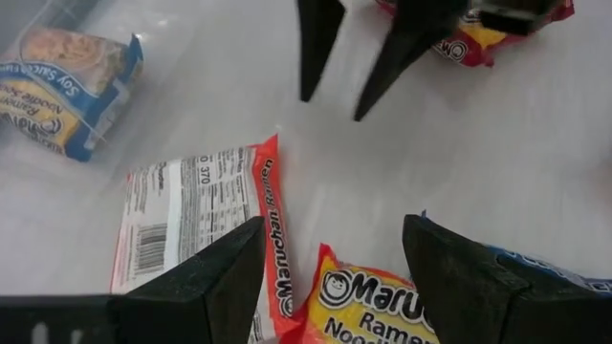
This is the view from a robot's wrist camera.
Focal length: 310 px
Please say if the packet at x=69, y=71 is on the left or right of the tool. left
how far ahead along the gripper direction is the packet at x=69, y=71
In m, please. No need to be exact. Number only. 0.17
